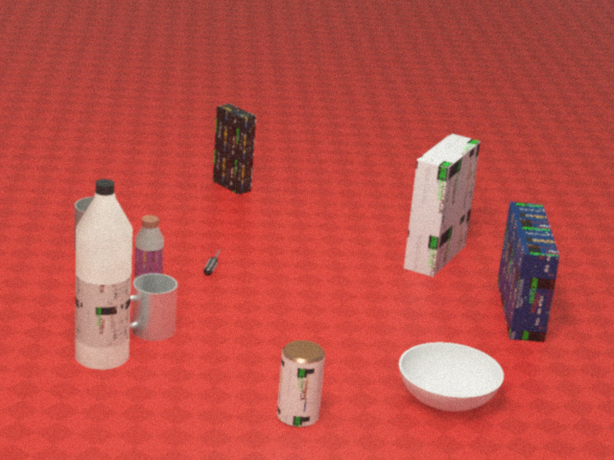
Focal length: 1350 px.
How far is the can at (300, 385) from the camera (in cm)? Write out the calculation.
Actual size ≈ 13.4 cm
Opposite edges: (297, 427), (304, 340)
Apparent size = √((304 - 297)² + (427 - 340)²) = 87 px
Distance from the camera = focal length × actual size / apparent size = 1350 × 13.4 / 87 = 207.9 cm
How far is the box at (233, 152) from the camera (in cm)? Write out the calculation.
Actual size ≈ 18.1 cm
Opposite edges: (232, 190), (236, 106)
Apparent size = √((236 - 232)² + (190 - 106)²) = 84 px
Distance from the camera = focal length × actual size / apparent size = 1350 × 18.1 / 84 = 290.9 cm
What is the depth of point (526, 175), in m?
3.086
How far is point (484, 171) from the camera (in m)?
3.092
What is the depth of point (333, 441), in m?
2.047
